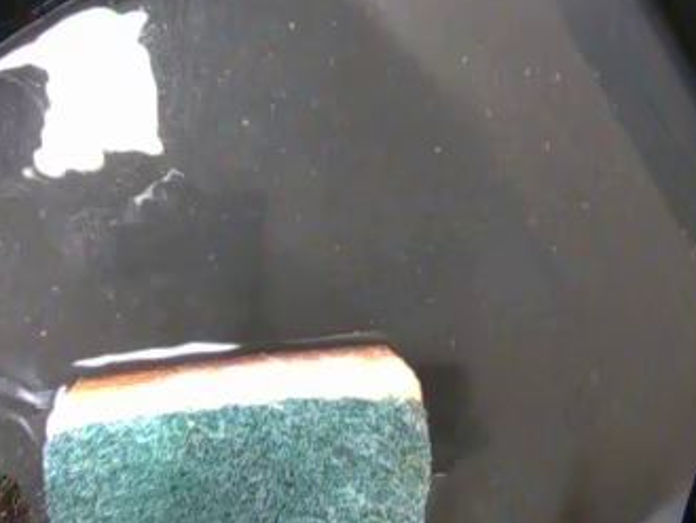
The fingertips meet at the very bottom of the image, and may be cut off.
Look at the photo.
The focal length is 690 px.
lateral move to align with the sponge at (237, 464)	left 1.5 cm
